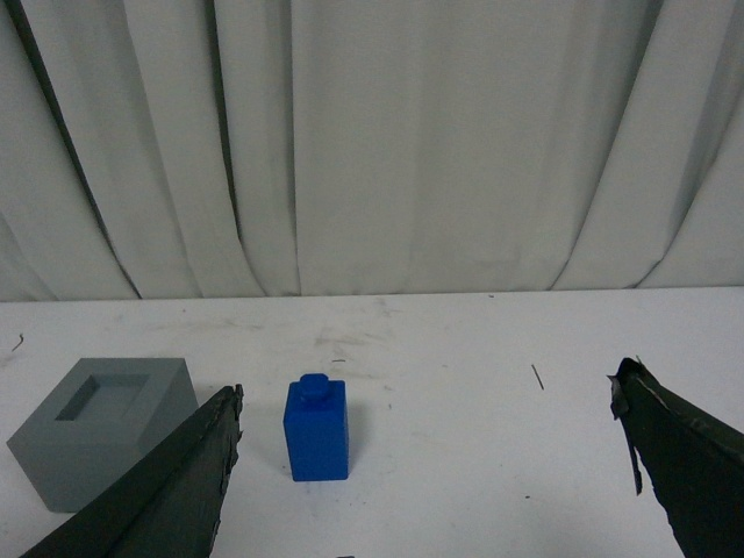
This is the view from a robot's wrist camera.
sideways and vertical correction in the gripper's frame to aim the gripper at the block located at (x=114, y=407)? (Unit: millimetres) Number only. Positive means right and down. [-208, 190]
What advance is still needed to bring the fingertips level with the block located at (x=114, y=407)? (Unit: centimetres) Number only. 18.3
